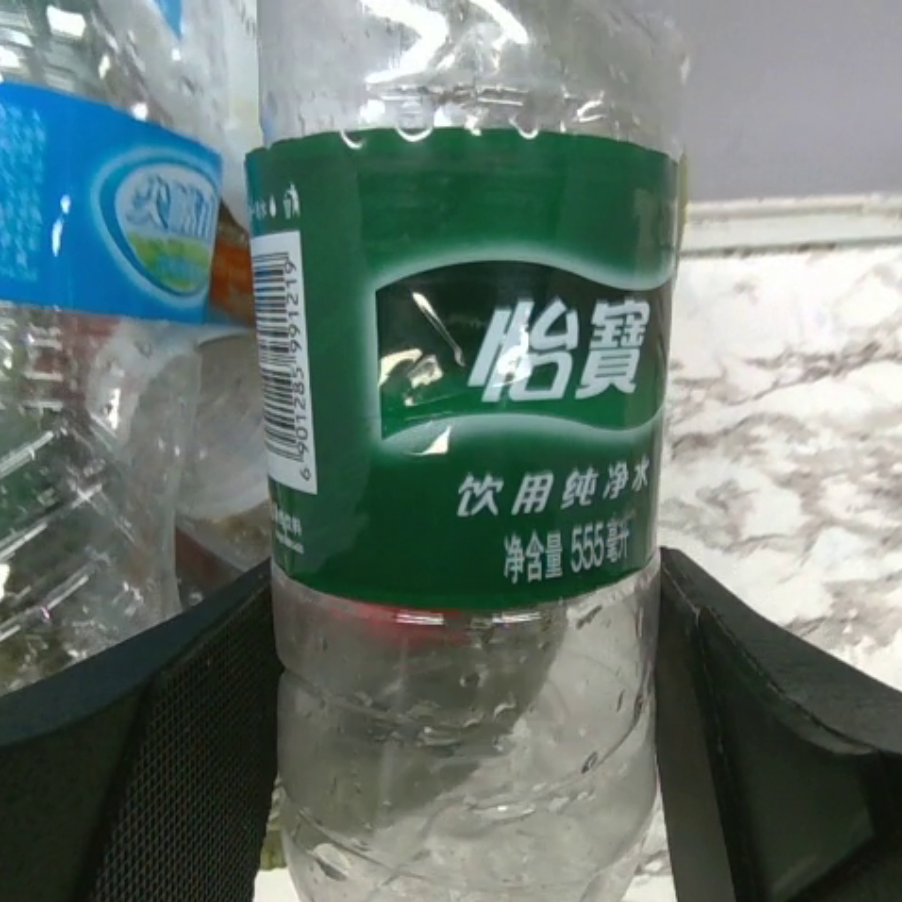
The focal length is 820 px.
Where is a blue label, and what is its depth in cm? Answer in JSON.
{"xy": [48, 197], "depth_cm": 16.0}
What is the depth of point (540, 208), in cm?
9.3
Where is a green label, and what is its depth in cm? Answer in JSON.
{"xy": [463, 253], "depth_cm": 9.3}
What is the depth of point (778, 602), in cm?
47.0
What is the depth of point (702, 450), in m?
0.493
